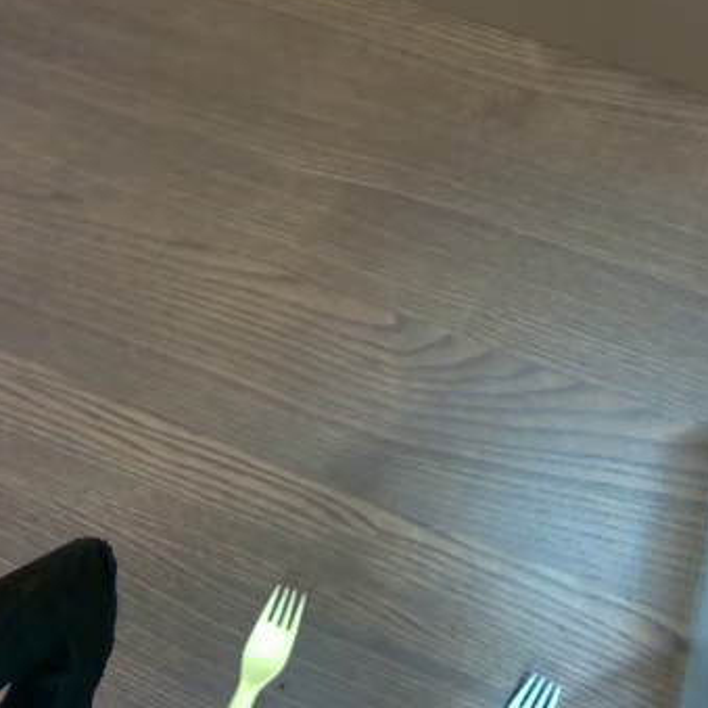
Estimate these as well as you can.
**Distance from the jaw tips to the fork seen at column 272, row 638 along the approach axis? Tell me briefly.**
20.7 cm or so.

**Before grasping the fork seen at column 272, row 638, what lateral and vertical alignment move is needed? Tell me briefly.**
Slide 10.7 cm to the left and 26.4 cm down.

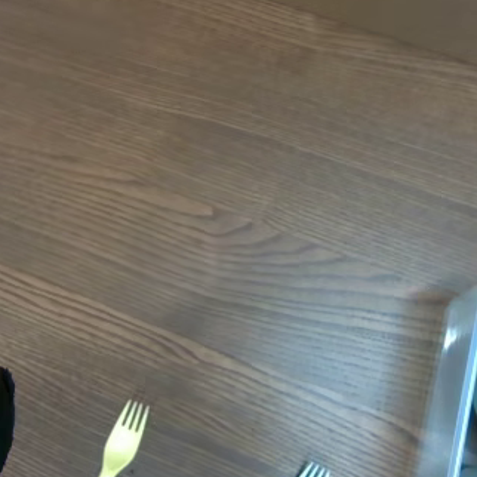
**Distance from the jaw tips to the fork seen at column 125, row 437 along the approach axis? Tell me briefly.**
20.7 cm or so.

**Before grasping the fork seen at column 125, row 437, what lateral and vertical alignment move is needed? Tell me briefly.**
Slide 10.7 cm to the left and 26.4 cm down.

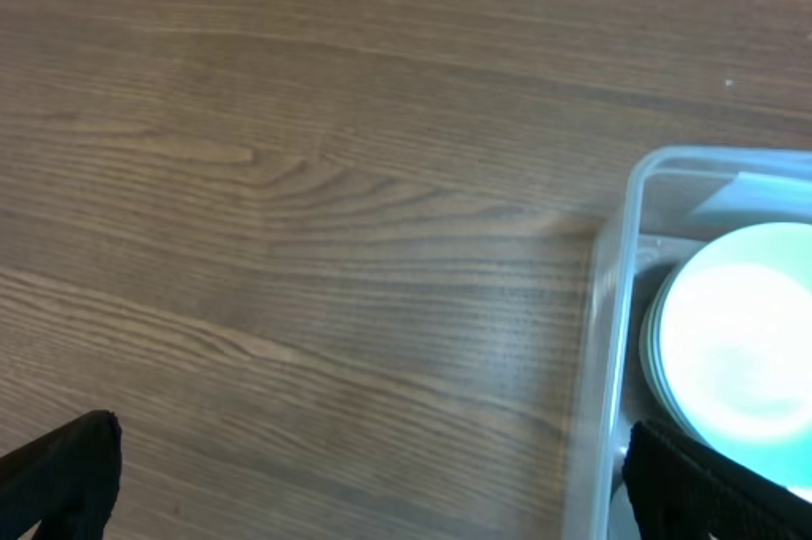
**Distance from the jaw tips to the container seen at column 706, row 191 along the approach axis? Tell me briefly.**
16.5 cm or so.

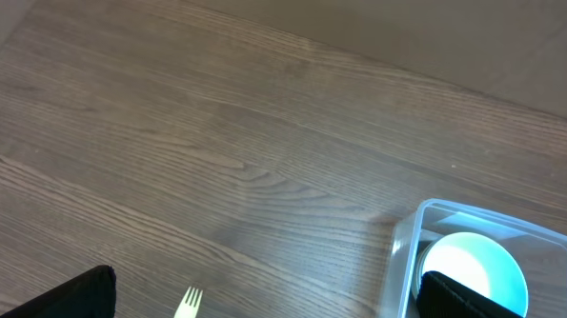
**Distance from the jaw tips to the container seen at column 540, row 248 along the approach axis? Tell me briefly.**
21.7 cm or so.

